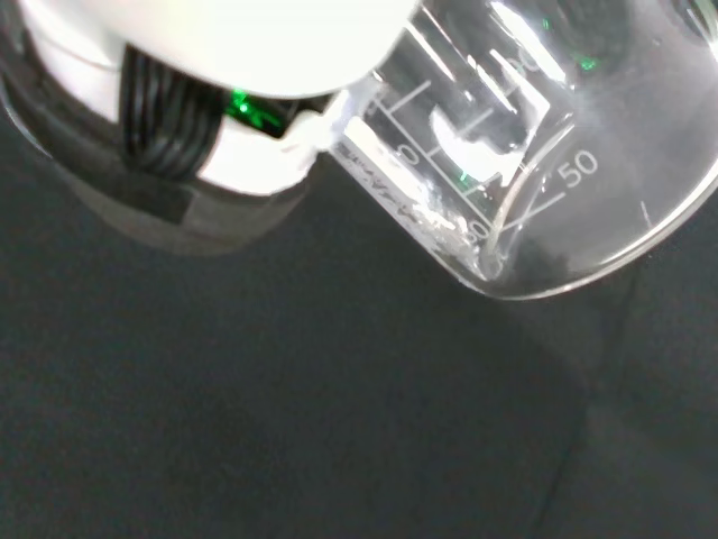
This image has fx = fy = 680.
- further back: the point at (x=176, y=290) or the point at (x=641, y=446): The point at (x=641, y=446)
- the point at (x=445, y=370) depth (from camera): 0.28m
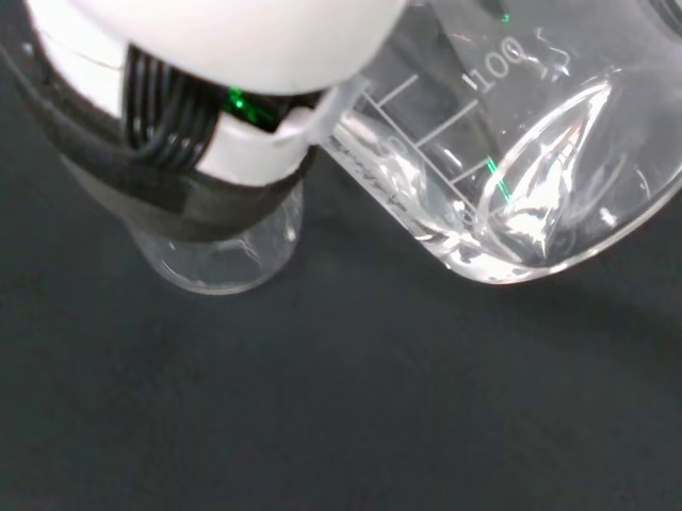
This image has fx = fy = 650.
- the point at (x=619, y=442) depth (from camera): 0.23m
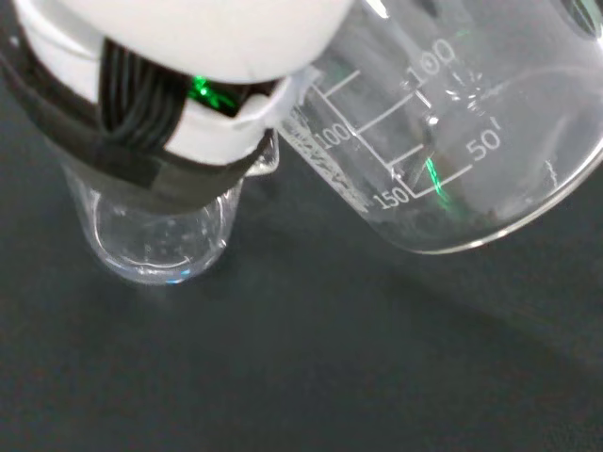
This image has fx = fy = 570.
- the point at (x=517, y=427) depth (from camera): 0.27m
